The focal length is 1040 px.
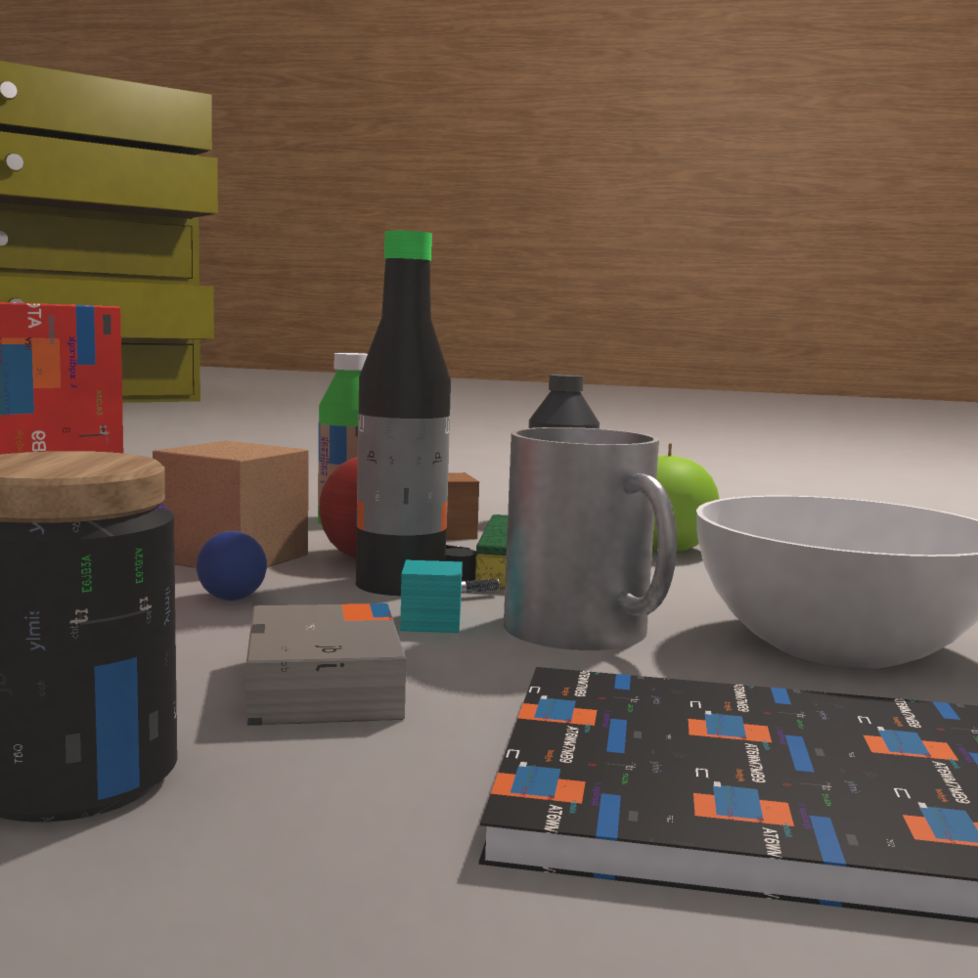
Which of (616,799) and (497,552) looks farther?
(497,552)

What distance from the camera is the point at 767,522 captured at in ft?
2.17

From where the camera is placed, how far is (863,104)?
272.6 cm

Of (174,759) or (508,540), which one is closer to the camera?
(174,759)

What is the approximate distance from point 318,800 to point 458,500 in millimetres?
467

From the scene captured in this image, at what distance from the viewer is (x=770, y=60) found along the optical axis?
108.11 inches

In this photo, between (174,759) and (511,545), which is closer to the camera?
(174,759)

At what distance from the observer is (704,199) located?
9.276 ft

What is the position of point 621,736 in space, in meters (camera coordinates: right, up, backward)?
(0.053, -0.100, -0.419)

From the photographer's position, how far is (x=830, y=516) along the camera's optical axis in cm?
66.4

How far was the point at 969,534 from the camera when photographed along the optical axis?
1.990ft

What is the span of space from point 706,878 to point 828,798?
64mm

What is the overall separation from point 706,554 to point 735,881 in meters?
0.26

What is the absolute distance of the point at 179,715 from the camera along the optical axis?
18.20 inches

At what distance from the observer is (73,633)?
350 millimetres

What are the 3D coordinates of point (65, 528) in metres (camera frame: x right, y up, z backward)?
(-0.141, -0.013, -0.346)

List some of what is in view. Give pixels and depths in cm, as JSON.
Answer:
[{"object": "ball", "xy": [231, 565], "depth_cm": 62.5}, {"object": "box", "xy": [238, 497], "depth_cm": 69.7}]

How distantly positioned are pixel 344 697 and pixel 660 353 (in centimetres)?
255.6
